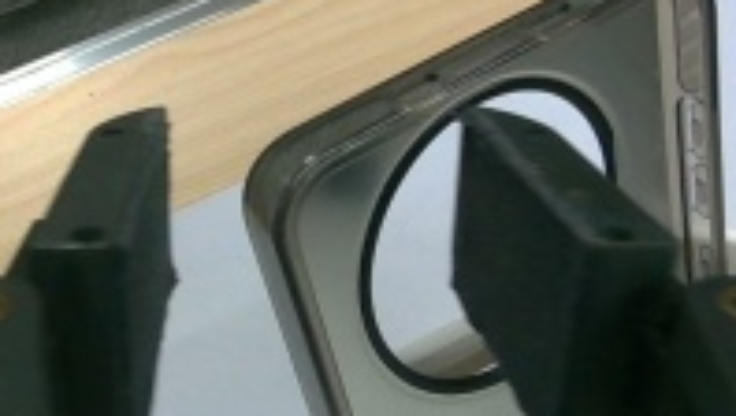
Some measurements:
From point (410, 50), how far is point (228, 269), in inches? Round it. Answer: Best guess: 6 in.
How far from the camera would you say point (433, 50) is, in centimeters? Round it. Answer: Around 35 cm.
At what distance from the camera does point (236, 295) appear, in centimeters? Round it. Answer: Looks like 26 cm.
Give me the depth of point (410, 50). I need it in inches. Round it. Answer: About 14 in from the camera.
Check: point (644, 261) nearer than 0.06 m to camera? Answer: No
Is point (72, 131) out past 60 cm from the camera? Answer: No
